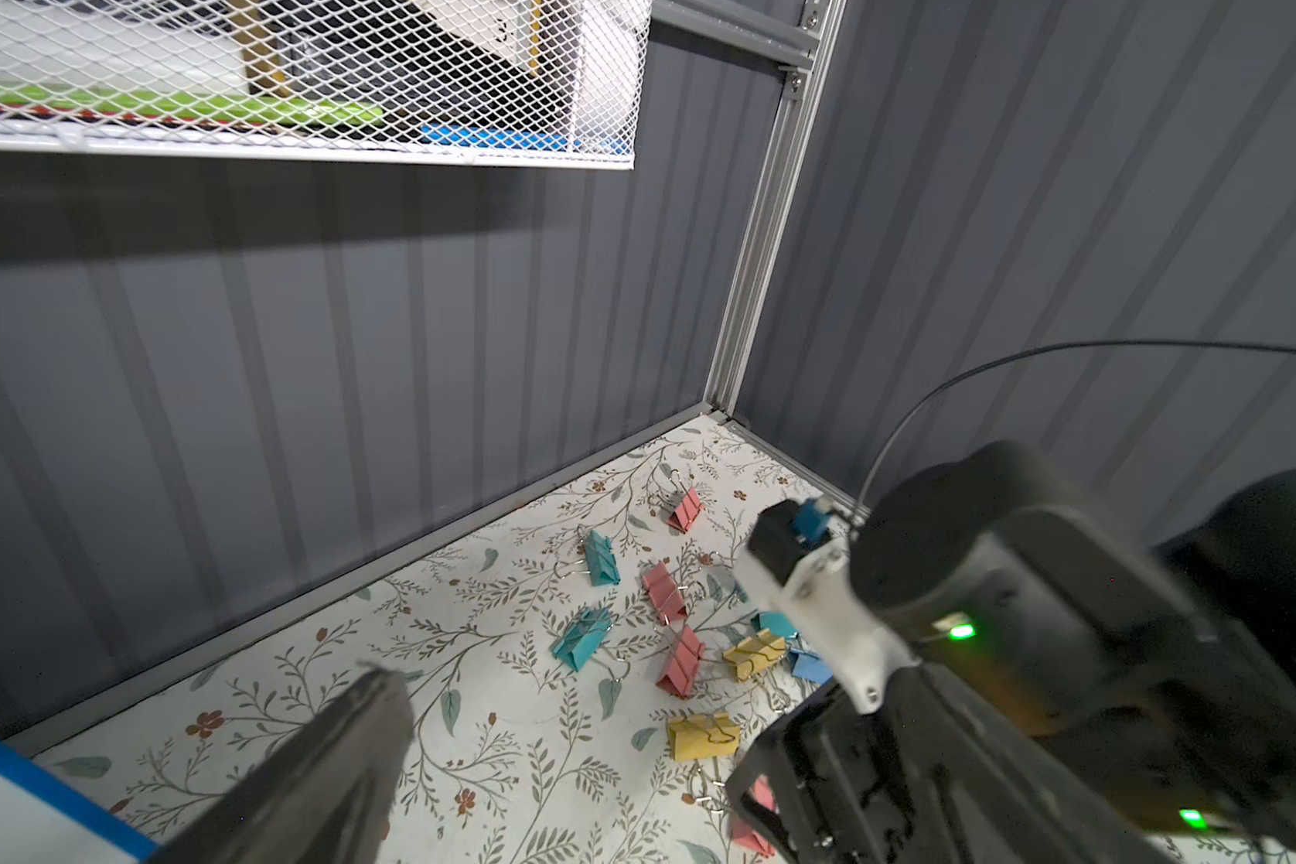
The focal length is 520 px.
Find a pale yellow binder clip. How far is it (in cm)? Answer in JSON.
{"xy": [758, 653], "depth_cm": 44.2}
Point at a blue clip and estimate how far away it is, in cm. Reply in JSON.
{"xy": [582, 636], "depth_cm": 43.0}
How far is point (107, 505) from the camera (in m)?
0.325
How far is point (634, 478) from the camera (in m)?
0.626
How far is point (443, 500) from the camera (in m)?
0.532
